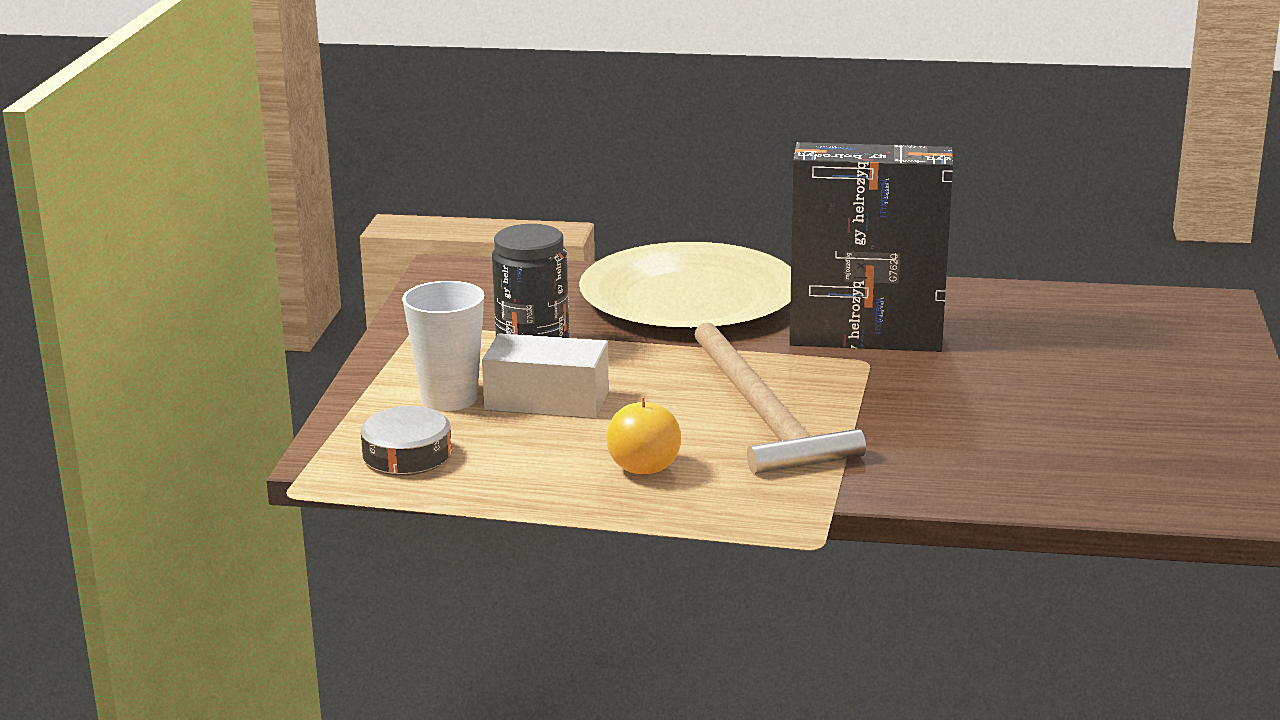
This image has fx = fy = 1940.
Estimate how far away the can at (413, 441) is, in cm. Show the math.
Actual size ≈ 8.3 cm
Endpoints: (361, 441), (450, 441)
Size in the image = 450 - 361 = 89 px
Depth = focal length × actual size / size in the image = 1940 × 8.3 / 89 = 180.9 cm
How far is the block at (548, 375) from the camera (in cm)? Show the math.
Actual size ≈ 12.5 cm
Endpoints: (482, 371), (608, 380)
Size in the image = √((608 - 482)² + (380 - 371)²) = 126 px
Depth = focal length × actual size / size in the image = 1940 × 12.5 / 126 = 192.5 cm
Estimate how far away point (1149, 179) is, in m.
5.254
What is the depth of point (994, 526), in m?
1.730
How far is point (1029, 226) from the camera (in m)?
4.946
